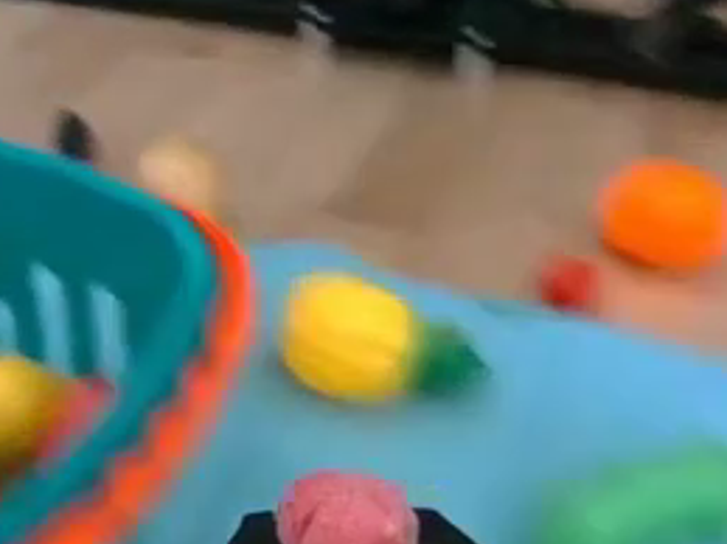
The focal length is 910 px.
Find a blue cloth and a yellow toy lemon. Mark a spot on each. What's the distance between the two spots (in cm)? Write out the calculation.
Blue cloth: at (599, 396), depth ≈ 36.4 cm
Yellow toy lemon: at (369, 354), depth ≈ 33.9 cm
Difference in the image plane ≈ 9.8 cm
Depth difference = 36.4 - 33.9 = 2.5 cm
Distance = √(difference in the image plane² + depth difference²) = √(9.8² + 2.5²) = 10.1 cm
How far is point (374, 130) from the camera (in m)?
0.542
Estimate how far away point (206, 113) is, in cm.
55.9
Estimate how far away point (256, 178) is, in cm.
50.1
